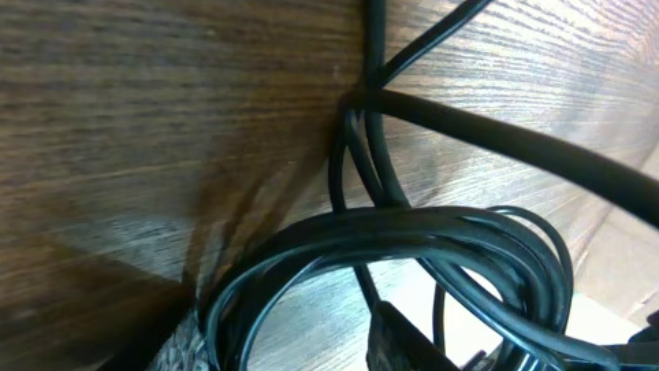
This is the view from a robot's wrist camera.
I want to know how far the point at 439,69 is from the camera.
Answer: 11.8 centimeters.
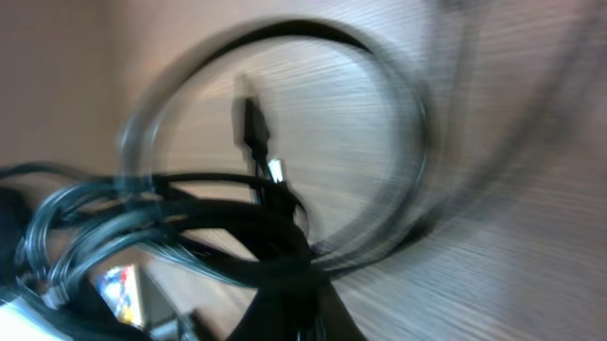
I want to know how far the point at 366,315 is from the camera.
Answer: 21.2 centimeters.
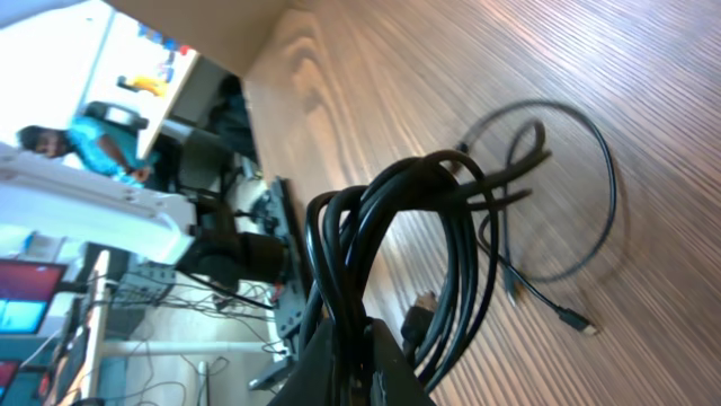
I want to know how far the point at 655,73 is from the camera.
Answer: 25.5 centimeters.
